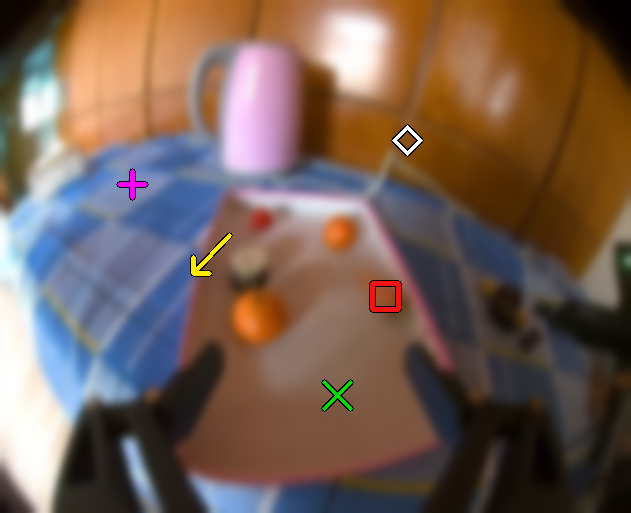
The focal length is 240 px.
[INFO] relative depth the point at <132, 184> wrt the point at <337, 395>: 190 millimeters
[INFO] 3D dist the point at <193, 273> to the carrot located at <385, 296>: 186 millimeters
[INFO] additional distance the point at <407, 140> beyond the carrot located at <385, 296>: 225 millimeters
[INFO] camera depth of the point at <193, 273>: 220 millimeters
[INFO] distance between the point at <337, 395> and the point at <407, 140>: 508 millimeters
